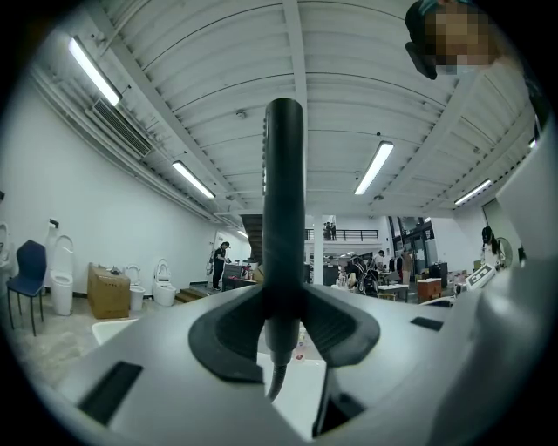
> Which one's further back, the surface at 316,105 or the surface at 221,206?
The surface at 221,206
> Please report the distance between the lens and the surface at 315,253. [meters]
2.95 meters
> Tell me the distance from the viewpoint to the surface at 185,247. [meters]
3.27 meters
> How far is the surface at 173,297 to the surface at 316,105, in meters?
4.19 meters
> What's the distance to the surface at 169,288 from the camera position, in meters?
2.23 meters
> depth of the surface at 173,297
[meters]
2.19 meters
> Tell me the distance from the viewpoint to the surface at 162,167. [meters]
2.15 meters
